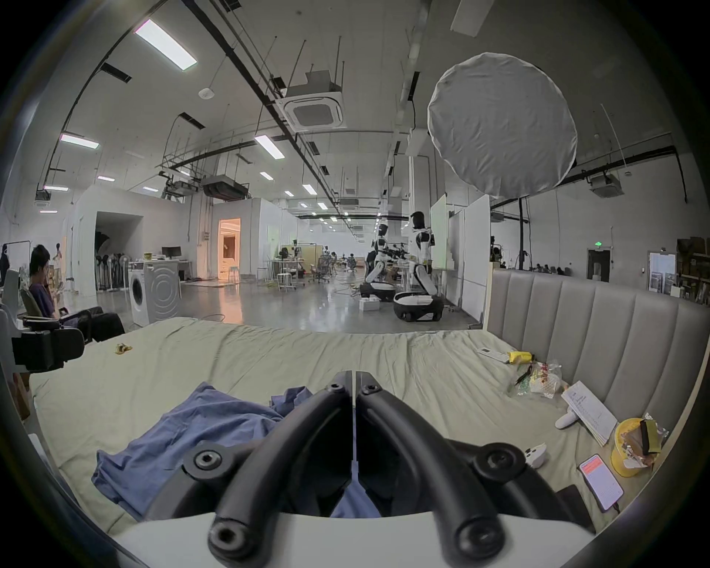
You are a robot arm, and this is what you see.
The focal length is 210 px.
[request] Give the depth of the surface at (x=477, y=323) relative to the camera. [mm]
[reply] About 2523mm
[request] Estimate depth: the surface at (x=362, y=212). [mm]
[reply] About 7709mm
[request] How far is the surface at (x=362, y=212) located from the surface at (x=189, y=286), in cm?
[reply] About 662.3cm
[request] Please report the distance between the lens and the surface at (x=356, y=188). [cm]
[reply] About 781.2cm
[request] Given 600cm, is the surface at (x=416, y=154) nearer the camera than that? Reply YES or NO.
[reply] YES
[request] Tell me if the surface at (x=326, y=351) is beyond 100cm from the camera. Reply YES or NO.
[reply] NO
